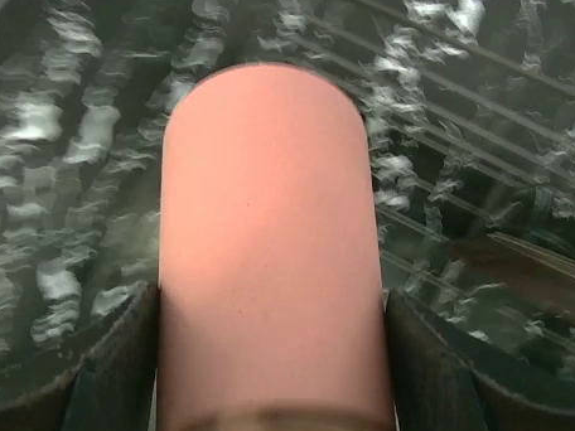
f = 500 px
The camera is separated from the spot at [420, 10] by 40.5 cm.
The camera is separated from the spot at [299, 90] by 14.9 cm.
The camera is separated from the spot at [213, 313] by 11.7 cm.
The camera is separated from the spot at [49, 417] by 6.7 cm.
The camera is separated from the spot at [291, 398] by 10.7 cm.
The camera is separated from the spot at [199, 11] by 41.5 cm.
